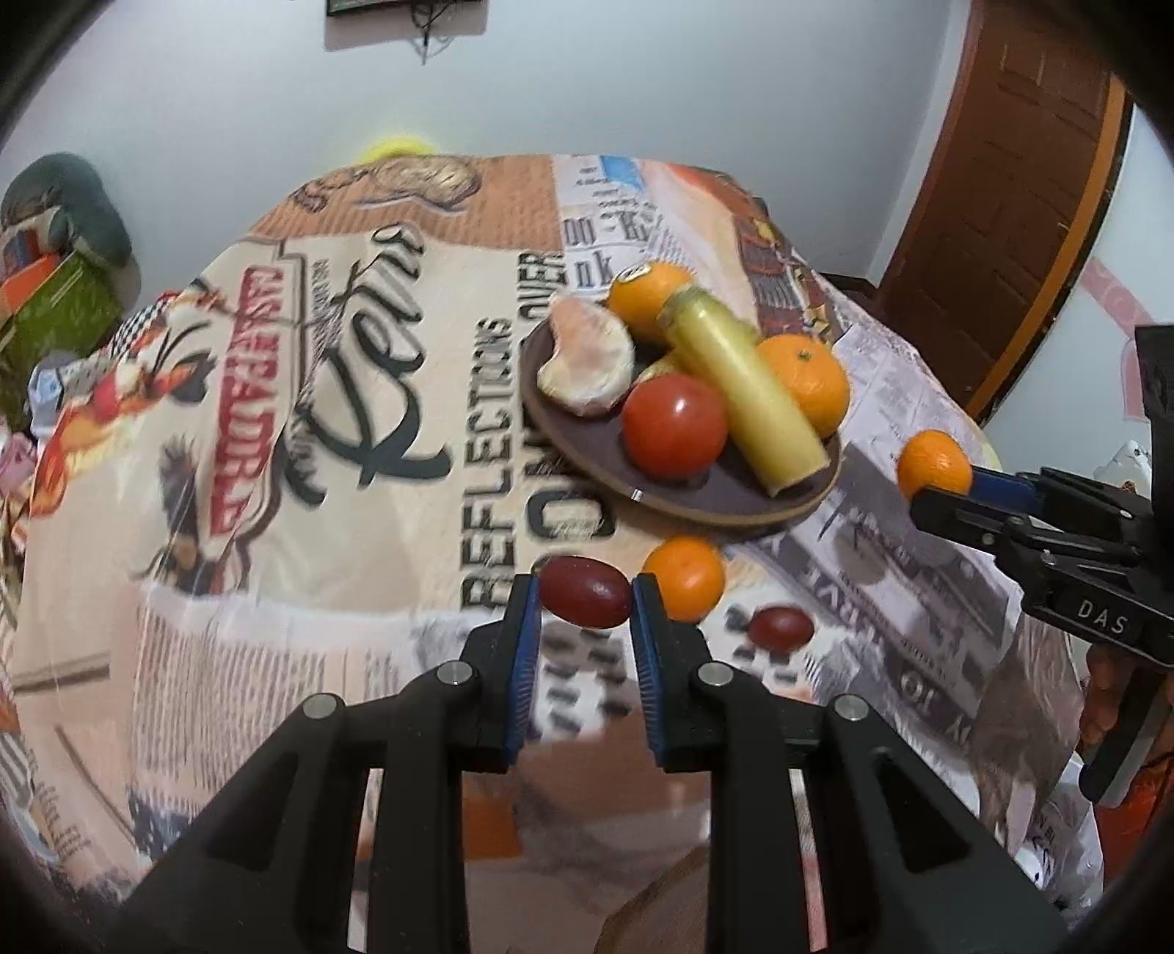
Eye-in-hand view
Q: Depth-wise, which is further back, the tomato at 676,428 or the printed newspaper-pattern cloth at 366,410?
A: printed newspaper-pattern cloth
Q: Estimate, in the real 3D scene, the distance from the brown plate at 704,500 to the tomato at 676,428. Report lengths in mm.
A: 38
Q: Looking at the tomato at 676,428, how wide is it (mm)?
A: 48
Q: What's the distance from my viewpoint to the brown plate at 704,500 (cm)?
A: 20.3
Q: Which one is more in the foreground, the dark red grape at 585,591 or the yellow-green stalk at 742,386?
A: dark red grape
